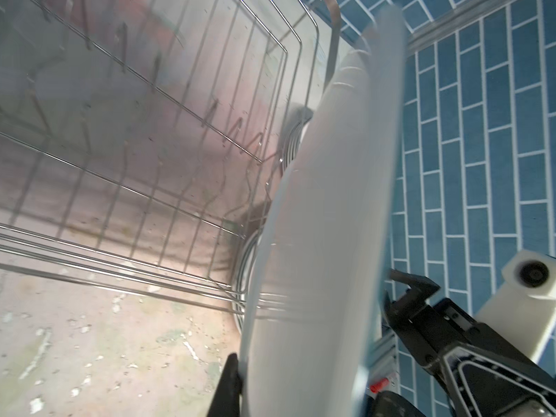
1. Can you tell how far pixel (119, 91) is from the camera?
9.6 inches from the camera.
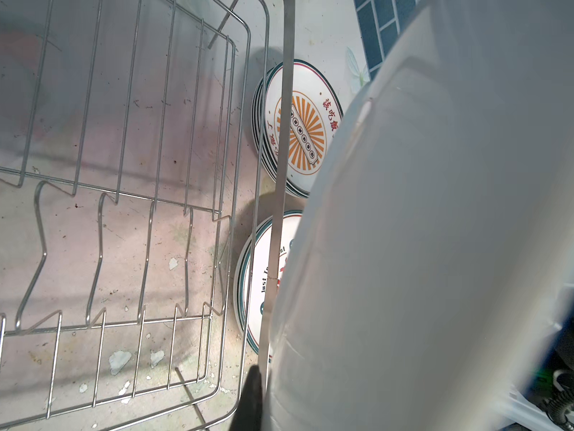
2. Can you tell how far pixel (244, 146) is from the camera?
13.1 inches from the camera.
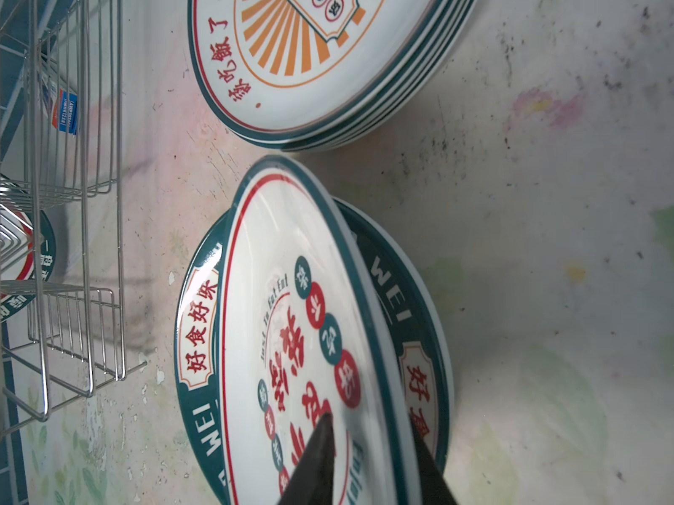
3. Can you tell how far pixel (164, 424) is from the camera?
11.4 inches from the camera.
